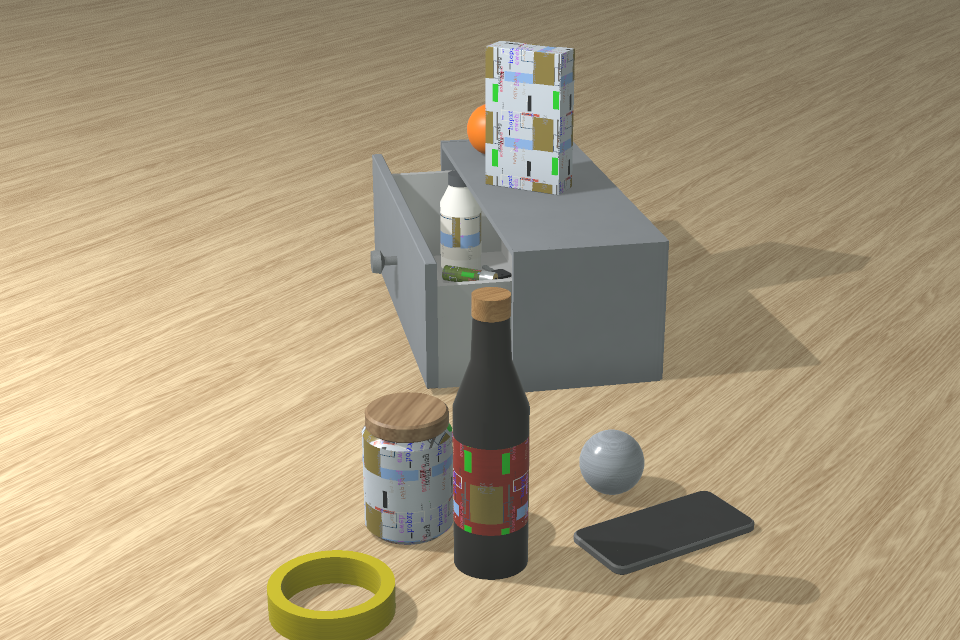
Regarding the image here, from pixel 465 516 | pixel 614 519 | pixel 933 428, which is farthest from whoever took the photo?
pixel 933 428

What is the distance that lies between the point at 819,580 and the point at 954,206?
1.04 m

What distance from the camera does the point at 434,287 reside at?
57.44 inches

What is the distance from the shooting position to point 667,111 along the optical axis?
2.58 m

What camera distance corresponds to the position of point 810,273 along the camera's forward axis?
1.83m

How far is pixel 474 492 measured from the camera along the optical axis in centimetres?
115.7

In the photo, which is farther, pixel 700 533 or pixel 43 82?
pixel 43 82

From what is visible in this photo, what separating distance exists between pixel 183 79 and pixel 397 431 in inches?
69.80

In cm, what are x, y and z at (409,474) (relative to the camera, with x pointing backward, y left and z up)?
(-120.2, 5.7, -12.4)

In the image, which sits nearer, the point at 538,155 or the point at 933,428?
the point at 933,428

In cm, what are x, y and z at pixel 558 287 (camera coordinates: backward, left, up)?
(-147.4, -7.7, 3.2)

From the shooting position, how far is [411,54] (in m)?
3.01

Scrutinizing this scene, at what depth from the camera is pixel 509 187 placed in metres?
1.65

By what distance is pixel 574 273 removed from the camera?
4.827 feet

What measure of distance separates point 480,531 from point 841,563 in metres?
0.29

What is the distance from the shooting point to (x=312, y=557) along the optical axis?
1169mm

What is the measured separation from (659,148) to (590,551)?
1.25 meters
